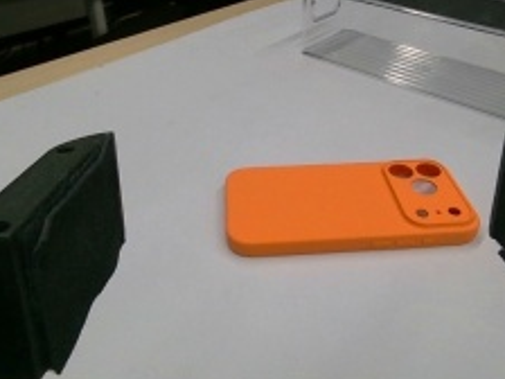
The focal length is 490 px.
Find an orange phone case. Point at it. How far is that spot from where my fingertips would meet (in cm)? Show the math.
Where the fingertips would meet: pixel (320, 169), depth ≈ 11.2 cm
Orange phone case: pixel (361, 206), depth ≈ 30.3 cm
Forward = object depth - fingertip depth = 30.3 - 11.2 = 19.1 cm
Right of the fingertips ≈ 4.2 cm
Down from the fingertips ≈ 2.6 cm
Straight-line distance = √(forward² + right² + down²) = √(19.1² + 4.2² + 2.6²) = 19.7 cm
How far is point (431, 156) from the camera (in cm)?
37.4
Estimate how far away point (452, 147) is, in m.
0.385
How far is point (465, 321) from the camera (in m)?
0.249
